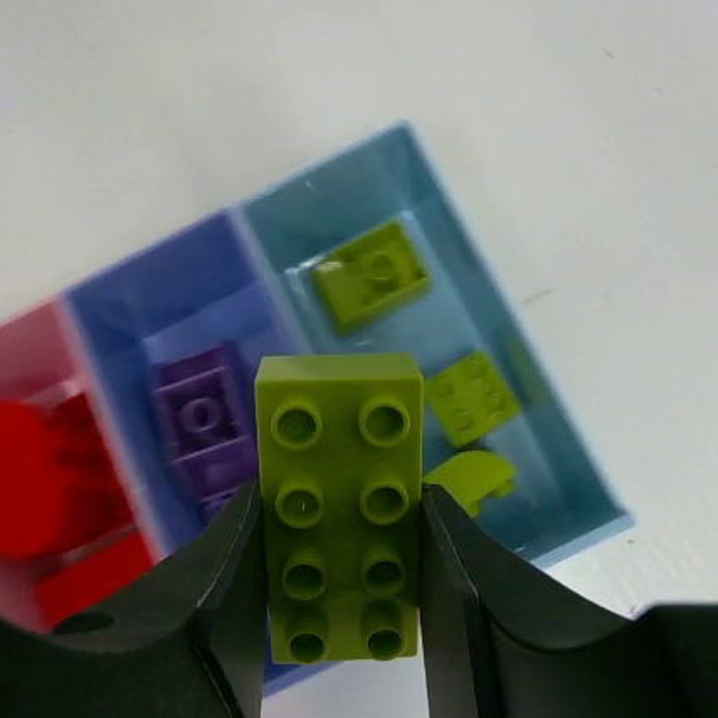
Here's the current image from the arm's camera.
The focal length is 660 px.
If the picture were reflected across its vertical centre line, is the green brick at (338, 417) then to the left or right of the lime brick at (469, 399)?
Right.
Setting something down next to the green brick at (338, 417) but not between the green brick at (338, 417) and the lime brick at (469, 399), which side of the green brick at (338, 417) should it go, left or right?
Left.
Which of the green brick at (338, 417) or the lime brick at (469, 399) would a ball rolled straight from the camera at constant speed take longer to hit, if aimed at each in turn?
The lime brick.
